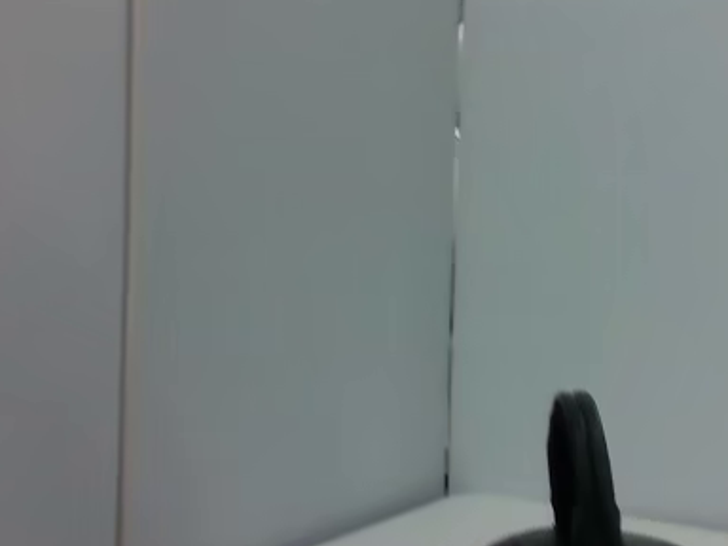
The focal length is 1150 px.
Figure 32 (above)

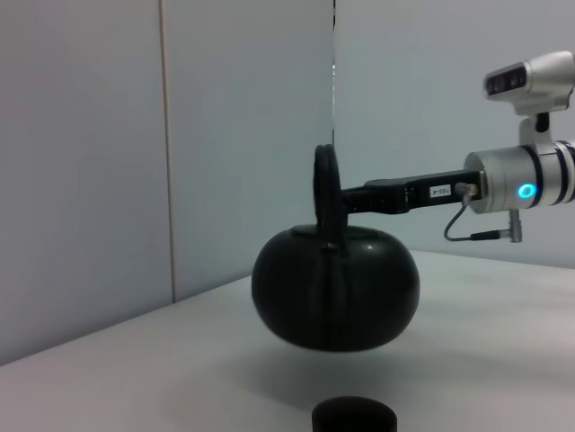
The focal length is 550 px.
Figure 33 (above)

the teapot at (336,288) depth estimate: 37.0 centimeters.
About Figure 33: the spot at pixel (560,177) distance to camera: 45.6 centimeters.
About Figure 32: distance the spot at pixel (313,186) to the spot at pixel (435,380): 24.2 centimeters.
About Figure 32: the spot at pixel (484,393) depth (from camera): 97.6 centimeters.
